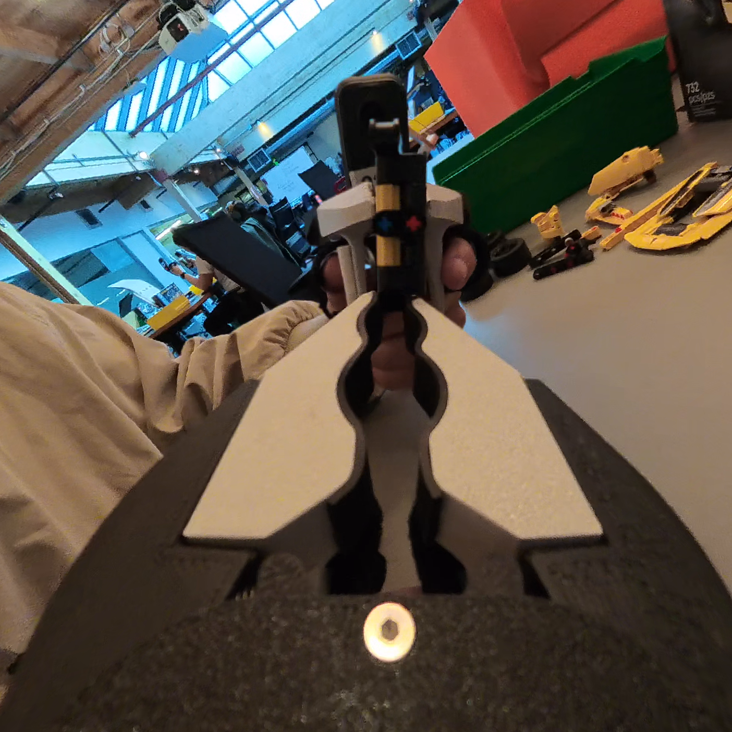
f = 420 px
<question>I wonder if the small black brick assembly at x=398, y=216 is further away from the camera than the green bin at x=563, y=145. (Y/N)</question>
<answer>N</answer>
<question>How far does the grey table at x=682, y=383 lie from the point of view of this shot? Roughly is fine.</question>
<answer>Looks like 0.21 m.</answer>
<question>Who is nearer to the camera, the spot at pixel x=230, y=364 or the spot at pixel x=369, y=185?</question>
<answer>The spot at pixel x=369, y=185, by the look of it.</answer>
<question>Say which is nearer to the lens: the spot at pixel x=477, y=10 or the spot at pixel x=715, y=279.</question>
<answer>That would be the spot at pixel x=715, y=279.</answer>
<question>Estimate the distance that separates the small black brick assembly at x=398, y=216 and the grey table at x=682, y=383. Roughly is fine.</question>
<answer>About 0.19 m apart.</answer>
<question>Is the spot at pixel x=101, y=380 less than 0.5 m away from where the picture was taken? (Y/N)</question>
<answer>Y</answer>
